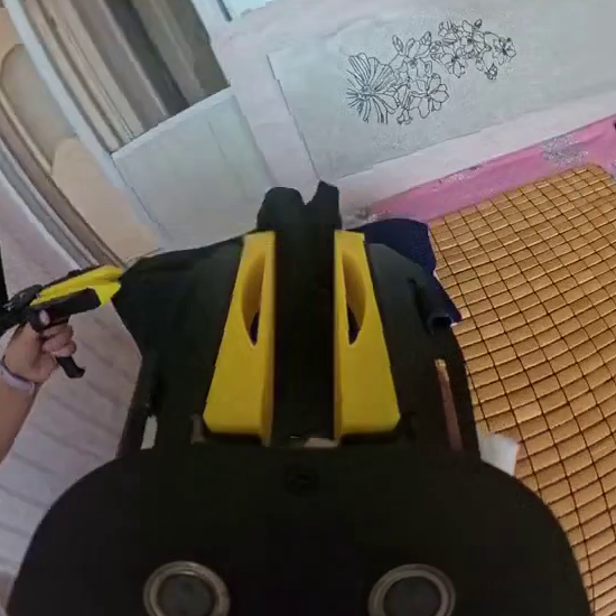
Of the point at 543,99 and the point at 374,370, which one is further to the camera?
the point at 543,99

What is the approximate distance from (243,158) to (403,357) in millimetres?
790

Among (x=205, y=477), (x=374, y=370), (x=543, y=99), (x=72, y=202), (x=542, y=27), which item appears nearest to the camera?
(x=205, y=477)

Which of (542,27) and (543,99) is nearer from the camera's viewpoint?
(542,27)

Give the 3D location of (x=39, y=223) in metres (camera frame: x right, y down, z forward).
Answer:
(-1.087, -0.275, 0.958)

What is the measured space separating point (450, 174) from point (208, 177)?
63.4 cm

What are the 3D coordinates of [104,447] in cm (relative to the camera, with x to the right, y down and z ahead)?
(-71.7, 54.4, 96.9)

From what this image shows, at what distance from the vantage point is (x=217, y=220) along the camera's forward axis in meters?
0.890

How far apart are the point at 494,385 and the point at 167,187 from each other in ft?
2.955

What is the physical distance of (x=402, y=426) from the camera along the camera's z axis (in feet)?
0.217

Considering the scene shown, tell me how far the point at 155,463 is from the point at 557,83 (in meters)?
0.977

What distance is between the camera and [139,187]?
0.801 metres

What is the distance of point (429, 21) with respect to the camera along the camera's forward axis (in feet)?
1.425

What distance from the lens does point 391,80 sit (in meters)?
0.531

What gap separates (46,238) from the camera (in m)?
0.994

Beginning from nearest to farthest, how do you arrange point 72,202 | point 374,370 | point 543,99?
point 374,370, point 543,99, point 72,202

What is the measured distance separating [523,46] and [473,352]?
0.697m

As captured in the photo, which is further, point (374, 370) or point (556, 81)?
point (556, 81)

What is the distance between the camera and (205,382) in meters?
0.071

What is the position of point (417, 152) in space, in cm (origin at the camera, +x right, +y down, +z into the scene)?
(25.2, -33.9, 62.3)

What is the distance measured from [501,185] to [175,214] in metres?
0.888

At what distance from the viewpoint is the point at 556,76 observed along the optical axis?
488 millimetres

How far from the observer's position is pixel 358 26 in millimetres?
450
